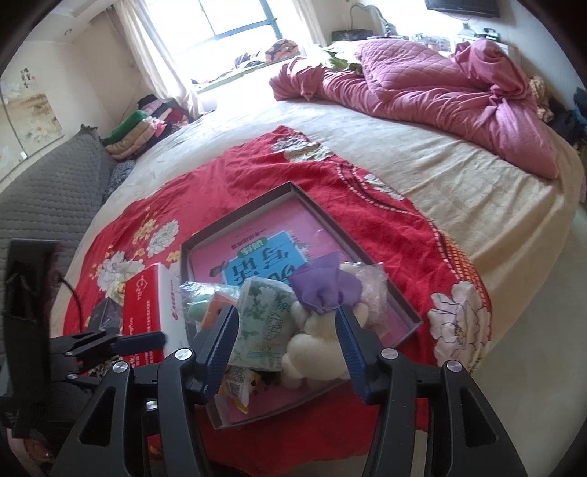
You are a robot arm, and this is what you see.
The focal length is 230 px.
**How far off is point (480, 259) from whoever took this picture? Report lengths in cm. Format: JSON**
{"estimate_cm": 20.6}

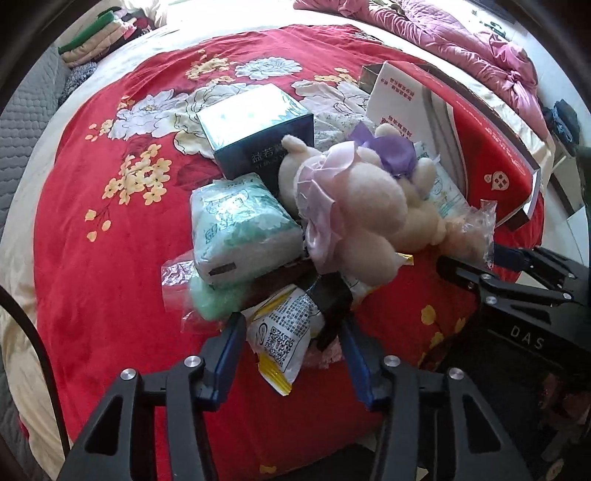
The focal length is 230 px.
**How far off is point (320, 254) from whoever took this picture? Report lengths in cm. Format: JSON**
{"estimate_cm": 10.2}

